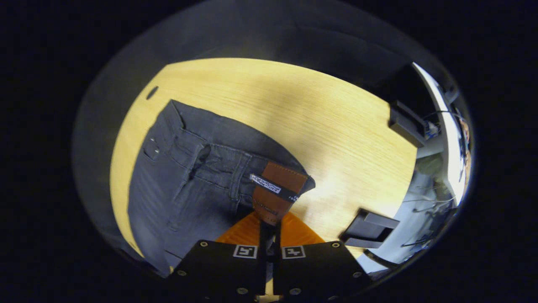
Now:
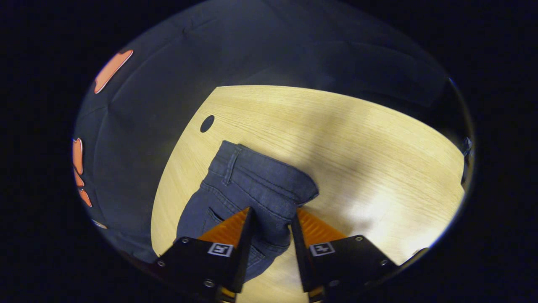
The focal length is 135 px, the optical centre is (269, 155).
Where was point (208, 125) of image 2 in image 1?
[153, 93]
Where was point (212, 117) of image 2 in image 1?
[157, 87]
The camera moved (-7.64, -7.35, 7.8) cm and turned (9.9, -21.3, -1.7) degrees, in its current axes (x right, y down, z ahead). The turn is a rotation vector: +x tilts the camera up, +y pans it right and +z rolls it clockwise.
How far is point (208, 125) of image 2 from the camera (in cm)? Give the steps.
Match in image 1: (153, 93)
Lens distortion: too large to triangulate
Depth ≈ 31.8 cm
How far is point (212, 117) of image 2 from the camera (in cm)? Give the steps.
Match in image 1: (157, 87)
Lens distortion: too large to triangulate
Depth ≈ 32.6 cm
